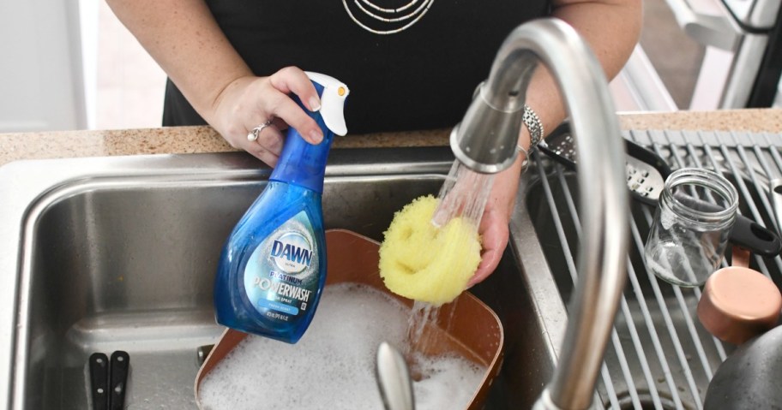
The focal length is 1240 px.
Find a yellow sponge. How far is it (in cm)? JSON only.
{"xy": [428, 254], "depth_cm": 118.4}
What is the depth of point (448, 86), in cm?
136.1
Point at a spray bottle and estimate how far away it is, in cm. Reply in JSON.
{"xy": [284, 236], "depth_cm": 117.3}
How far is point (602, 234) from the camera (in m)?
0.787
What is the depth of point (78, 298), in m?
1.296
